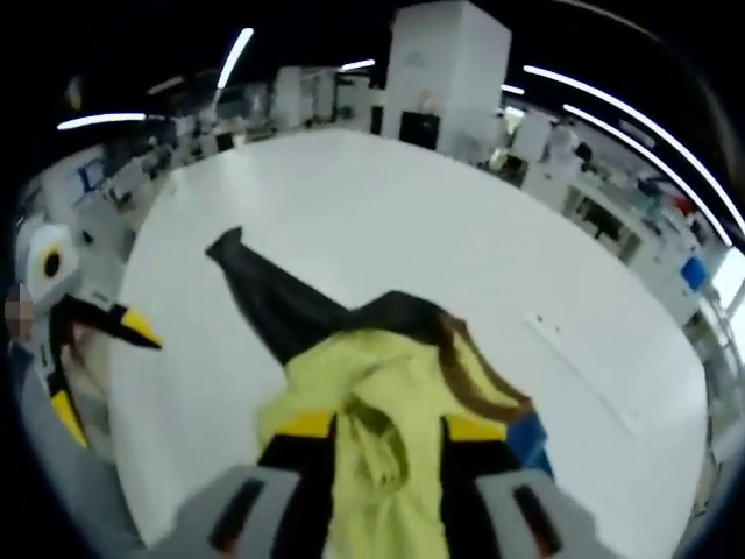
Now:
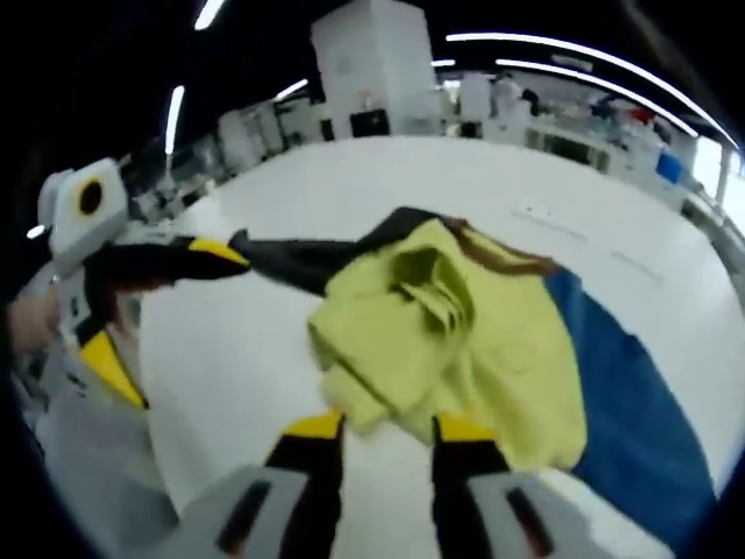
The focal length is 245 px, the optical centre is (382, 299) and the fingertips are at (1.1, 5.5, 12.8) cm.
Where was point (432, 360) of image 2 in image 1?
[356, 499]
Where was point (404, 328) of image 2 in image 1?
[341, 463]
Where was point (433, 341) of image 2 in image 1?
[364, 486]
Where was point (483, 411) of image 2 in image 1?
[383, 545]
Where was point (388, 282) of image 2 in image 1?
[345, 400]
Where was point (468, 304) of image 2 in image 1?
[404, 469]
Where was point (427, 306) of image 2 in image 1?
[366, 460]
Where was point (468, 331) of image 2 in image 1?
[397, 489]
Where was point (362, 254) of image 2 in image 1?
[336, 333]
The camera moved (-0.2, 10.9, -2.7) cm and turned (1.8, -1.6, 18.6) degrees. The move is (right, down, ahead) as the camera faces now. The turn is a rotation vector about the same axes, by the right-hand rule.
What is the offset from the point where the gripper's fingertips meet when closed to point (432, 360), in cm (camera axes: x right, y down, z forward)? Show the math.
In image 1: (356, 499)
Lens distortion: too large to triangulate
Depth by eye ≈ 16.0 cm
Right of the camera ≈ 3.4 cm
Down from the camera ≈ 4.1 cm
From the fingertips = (right, down, depth) - fingertips = (3.4, 4.1, 16.0) - (1.1, 5.5, 12.8) = (2.3, -1.4, 3.2) cm
Between the fingers? no
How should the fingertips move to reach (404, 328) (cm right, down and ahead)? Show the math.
In image 1: (341, 463)
Lens distortion: too large to triangulate
Depth by eye ≈ 17.6 cm
Right of the camera = (x - centre x) · depth / focal length = (404 - 382) · 17.6 / 245 = 1.6 cm
Down from the camera = (y - centre y) · depth / focal length = (328 - 299) · 17.6 / 245 = 2.1 cm
From the fingertips = (right, down, depth) - fingertips = (1.6, 2.1, 17.6) - (1.1, 5.5, 12.8) = (0.5, -3.4, 4.8) cm
Between the fingers? no
